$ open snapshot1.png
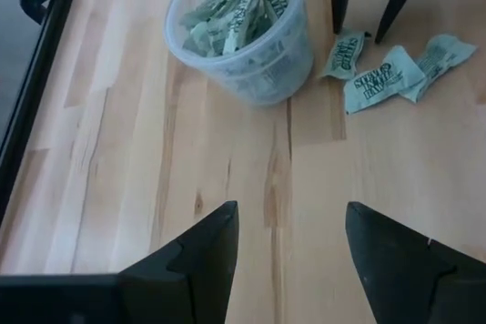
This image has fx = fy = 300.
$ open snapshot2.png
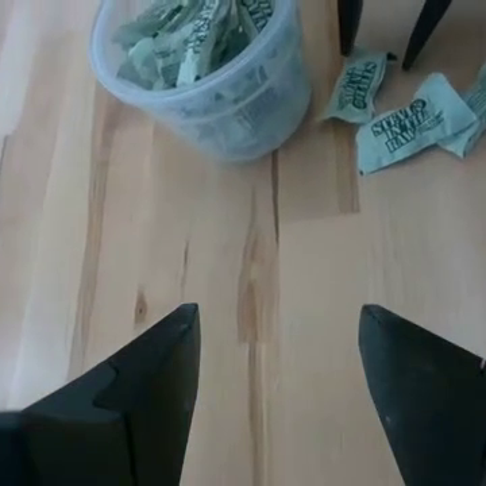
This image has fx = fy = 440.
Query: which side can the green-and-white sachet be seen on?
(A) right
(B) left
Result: (A)
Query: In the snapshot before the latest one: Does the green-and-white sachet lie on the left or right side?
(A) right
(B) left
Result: (A)
